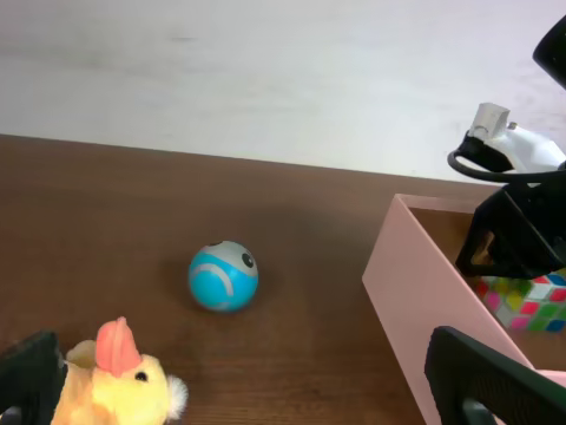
required lateral move for the multicoloured cube seen at (534, 305): Right.
TCP to the multicoloured cube seen at (534, 305) along tool axis: 20.2 cm.
